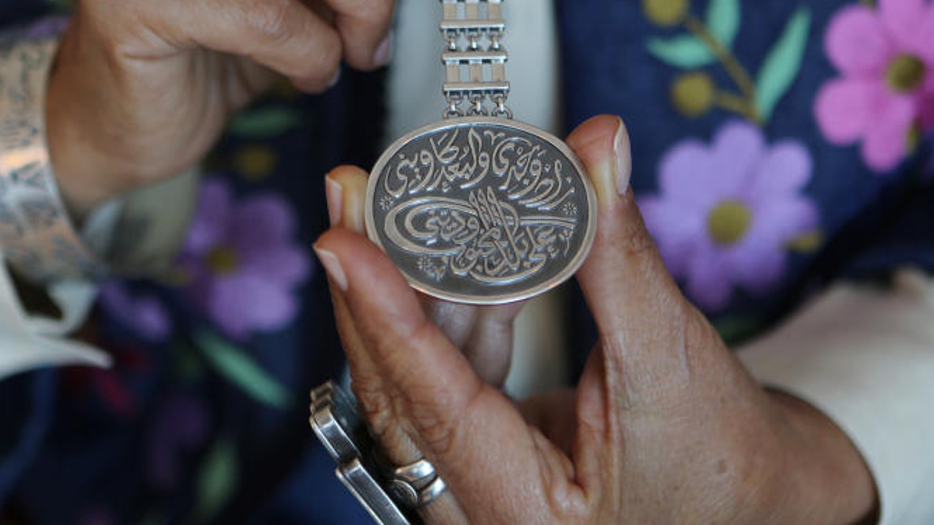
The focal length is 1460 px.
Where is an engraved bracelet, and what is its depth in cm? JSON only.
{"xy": [21, 159], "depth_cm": 39.1}
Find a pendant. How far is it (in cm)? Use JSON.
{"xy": [479, 170], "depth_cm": 30.7}
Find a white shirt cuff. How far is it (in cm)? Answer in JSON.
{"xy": [917, 434], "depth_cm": 37.1}
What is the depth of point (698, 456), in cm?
30.8
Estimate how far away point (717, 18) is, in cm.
40.7
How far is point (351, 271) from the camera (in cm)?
26.7
